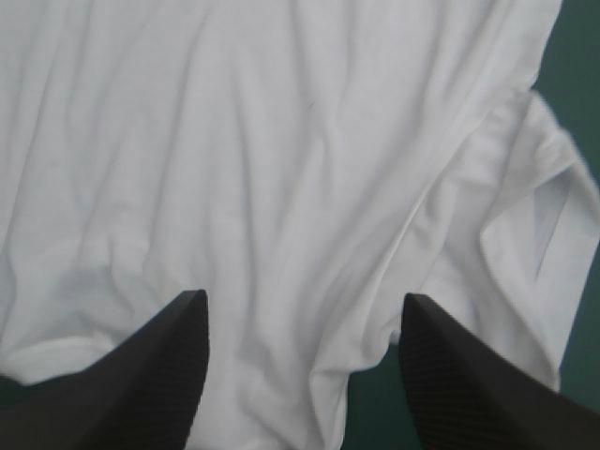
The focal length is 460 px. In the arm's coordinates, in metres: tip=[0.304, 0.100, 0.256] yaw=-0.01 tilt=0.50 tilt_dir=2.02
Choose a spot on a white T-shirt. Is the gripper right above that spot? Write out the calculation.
White T-shirt: pixel (311, 161)
Spot straight below the gripper: (364, 277)
Offset right in the image ≈ -0.036 m
Offset up in the image ≈ 0.075 m
Image right, in the arm's axes = (cos(yaw), sin(yaw)) = (cos(-0.01), sin(-0.01)) = (1.000, -0.010)
Image up, in the arm's axes = (-sin(yaw), cos(yaw)) = (0.010, 1.000)
Move = offset right * image right + offset up * image up = -0.036 * (1.000, -0.010) + 0.075 * (0.010, 1.000) = (-0.035, 0.075) m
Target = tip + move = (0.304, 0.100) + (-0.035, 0.075) = (0.269, 0.175) m
Length of the move = sqrt((-0.035)^2 + 0.075^2) = 0.083 m
Lined up (within 0.02 m)? 0.083 >= 0.02, so no
